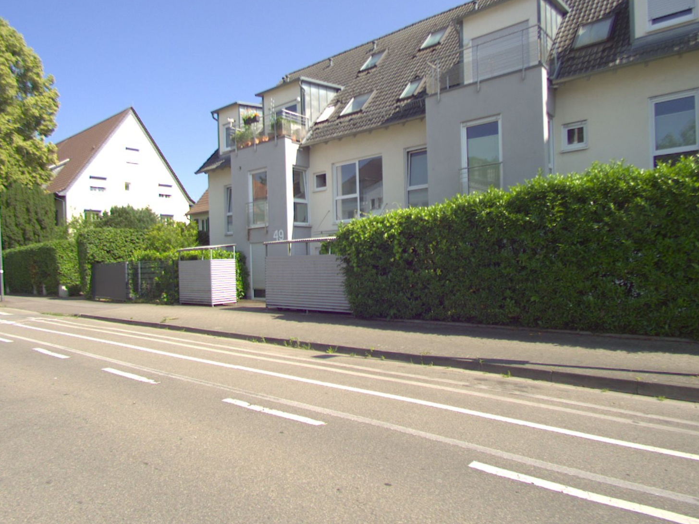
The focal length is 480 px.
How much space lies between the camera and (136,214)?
42.2 meters

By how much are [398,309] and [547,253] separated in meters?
3.52

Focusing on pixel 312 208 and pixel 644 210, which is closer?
pixel 644 210

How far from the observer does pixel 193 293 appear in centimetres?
1666

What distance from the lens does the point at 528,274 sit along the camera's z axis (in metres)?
9.16

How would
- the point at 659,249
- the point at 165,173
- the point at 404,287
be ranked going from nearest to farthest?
the point at 659,249 → the point at 404,287 → the point at 165,173

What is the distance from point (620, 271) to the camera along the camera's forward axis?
8.23 m

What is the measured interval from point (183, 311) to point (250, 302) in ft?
13.5

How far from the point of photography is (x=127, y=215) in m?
36.4

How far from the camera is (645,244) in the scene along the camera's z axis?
26.6ft

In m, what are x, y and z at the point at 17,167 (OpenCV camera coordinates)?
(-22.72, -6.28, 31.65)

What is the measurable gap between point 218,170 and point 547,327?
17724 millimetres

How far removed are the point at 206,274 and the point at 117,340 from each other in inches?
216

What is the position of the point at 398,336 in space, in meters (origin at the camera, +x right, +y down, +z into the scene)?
(0.99, 1.49, 9.97)

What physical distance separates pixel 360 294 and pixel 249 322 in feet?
11.1

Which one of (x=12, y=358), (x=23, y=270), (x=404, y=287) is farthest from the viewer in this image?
(x=23, y=270)

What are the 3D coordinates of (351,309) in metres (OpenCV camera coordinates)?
(0.05, 1.17, 12.16)

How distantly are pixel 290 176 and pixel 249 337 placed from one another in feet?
30.7

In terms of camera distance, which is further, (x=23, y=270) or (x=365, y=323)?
(x=23, y=270)

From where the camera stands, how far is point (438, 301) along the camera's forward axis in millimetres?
10545

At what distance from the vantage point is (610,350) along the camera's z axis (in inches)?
308

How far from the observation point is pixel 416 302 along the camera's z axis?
11.0m

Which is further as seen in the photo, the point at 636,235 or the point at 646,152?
the point at 646,152
